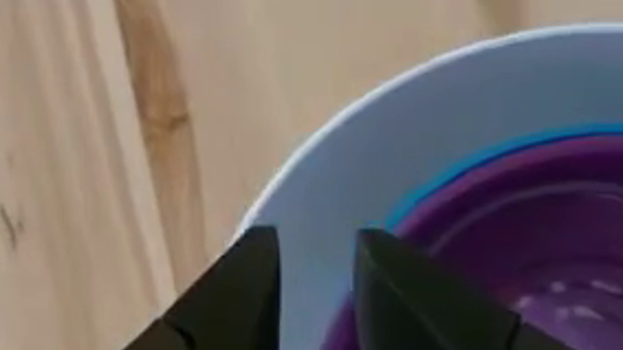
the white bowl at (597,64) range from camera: 0.145 m
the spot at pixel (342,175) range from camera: 0.155 m
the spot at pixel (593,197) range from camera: 0.170 m
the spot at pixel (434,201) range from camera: 0.160 m
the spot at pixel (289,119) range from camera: 0.212 m
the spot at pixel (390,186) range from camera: 0.160 m
